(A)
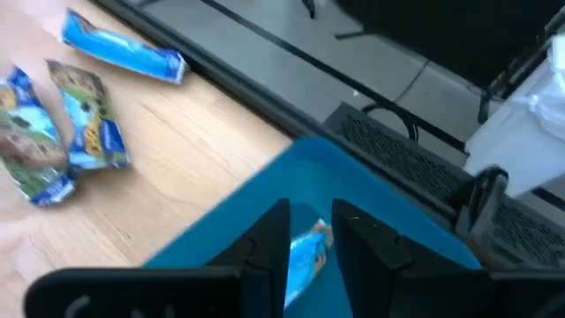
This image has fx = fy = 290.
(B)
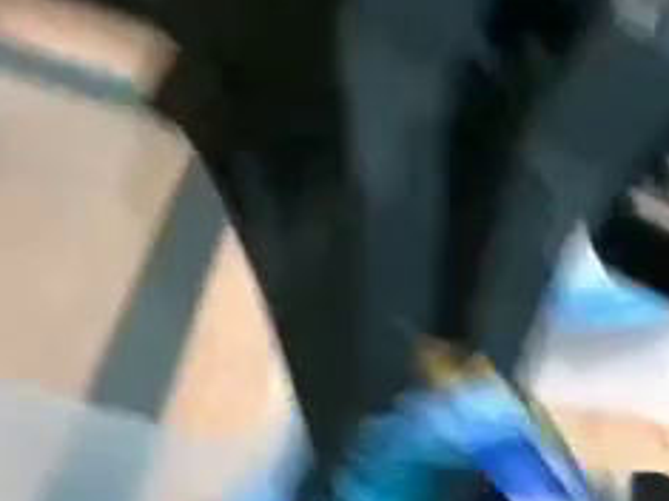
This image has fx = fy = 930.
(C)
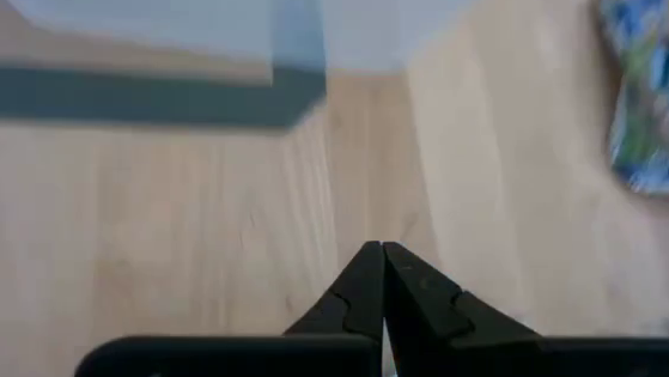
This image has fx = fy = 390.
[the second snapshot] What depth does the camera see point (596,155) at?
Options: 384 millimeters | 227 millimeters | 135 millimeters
135 millimeters
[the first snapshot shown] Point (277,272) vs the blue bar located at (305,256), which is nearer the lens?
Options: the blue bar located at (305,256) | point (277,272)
point (277,272)
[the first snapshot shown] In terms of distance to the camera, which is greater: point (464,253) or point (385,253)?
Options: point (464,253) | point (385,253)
point (464,253)
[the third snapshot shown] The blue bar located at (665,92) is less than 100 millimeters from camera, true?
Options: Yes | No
No
